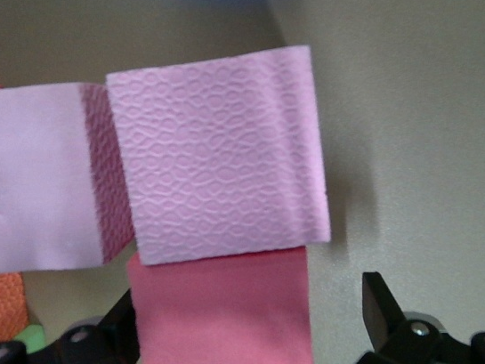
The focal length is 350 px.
**Which direction, right or left in the image, do you nudge the orange block at (12, 305) to move it farther from the pink block at (220, 134)?**
left

**Reading the photo row by row from the bottom, which of the pink block at (220, 134) or the orange block at (12, 305) would you reach first?**
the orange block

**Which way should the gripper move sideways to bump into the orange block at (12, 305), right or left, from the camera's view?**
left

**A laser rangefinder at the camera fires one pulse that strikes both the pink block at (220, 134) and the orange block at (12, 305). Does the reflection off the pink block at (220, 134) come back later?**
no

**Using a heat-style depth colormap where near is light and far is dark, would the orange block at (12, 305) or the pink block at (220, 134) be the darker patch? Answer the orange block at (12, 305) or the pink block at (220, 134).**
the orange block

